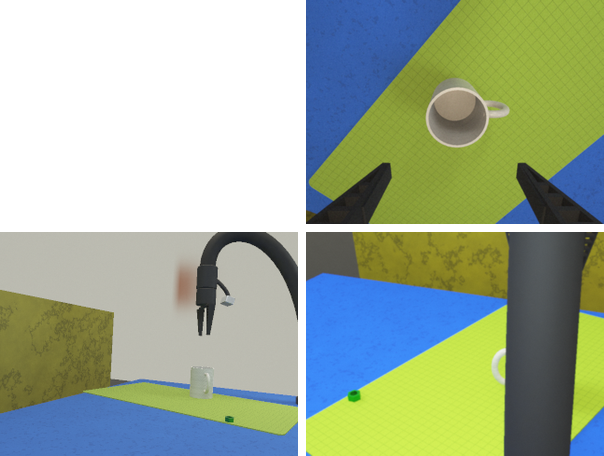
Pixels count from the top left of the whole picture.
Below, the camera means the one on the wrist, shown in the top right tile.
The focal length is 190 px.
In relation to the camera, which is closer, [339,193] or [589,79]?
[589,79]

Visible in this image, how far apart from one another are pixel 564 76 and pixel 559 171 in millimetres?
186

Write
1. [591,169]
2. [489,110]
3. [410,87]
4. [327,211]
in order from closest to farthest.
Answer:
1. [327,211]
2. [489,110]
3. [410,87]
4. [591,169]

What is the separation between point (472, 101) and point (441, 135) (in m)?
0.096

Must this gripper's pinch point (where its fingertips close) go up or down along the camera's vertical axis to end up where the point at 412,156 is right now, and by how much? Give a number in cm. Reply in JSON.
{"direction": "down", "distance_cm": 4.3}

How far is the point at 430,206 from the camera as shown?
0.375m

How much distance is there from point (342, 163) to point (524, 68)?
0.361 m

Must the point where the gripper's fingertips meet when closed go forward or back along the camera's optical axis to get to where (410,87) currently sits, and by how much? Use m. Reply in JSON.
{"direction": "forward", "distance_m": 0.184}

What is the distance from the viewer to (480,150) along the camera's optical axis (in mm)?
344

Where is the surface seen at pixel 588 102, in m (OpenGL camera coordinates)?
(0.231, 0.016, -0.324)

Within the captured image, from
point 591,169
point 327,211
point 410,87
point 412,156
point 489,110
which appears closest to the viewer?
point 327,211

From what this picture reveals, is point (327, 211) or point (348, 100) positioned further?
point (348, 100)

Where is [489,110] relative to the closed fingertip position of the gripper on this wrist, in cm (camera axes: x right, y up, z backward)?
(4.5, 3.9, -11.7)

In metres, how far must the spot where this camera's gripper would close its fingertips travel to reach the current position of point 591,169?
0.371

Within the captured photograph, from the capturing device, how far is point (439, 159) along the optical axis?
34.6 cm

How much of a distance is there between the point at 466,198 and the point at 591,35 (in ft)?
1.174

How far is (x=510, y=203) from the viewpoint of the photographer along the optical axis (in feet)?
1.247

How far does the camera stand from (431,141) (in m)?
0.334

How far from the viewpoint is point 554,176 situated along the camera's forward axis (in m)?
0.369

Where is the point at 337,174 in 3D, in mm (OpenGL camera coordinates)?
(-217, -115, -347)

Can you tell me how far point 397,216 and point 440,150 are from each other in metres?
0.173

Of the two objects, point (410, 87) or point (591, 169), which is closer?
point (410, 87)

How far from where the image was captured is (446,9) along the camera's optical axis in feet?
0.909

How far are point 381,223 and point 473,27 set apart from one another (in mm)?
410

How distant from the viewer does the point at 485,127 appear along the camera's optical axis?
22.7 centimetres

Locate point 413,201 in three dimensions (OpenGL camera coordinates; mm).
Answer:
(-81, -177, -371)

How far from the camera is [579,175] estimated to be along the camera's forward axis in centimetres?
37.1
